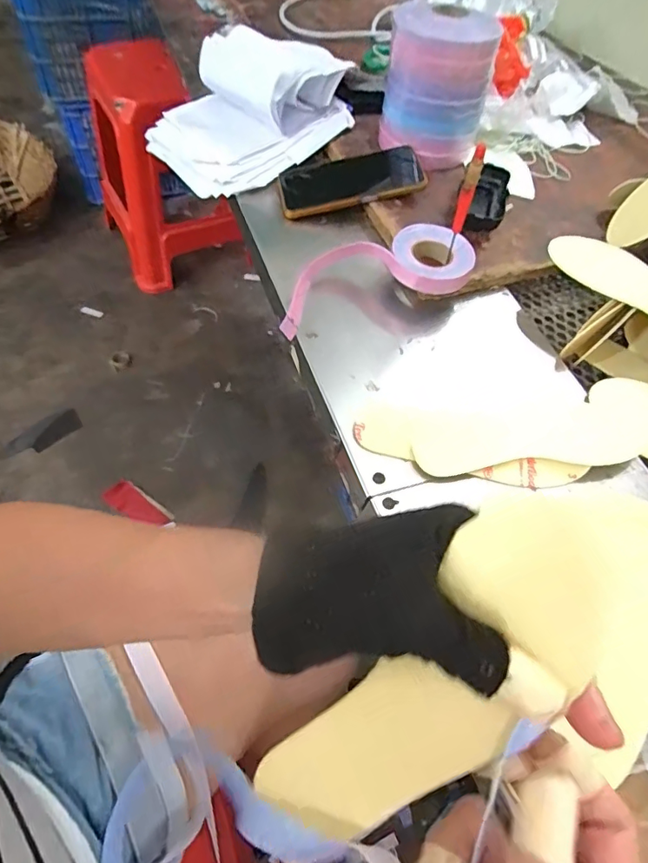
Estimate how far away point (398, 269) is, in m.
0.470
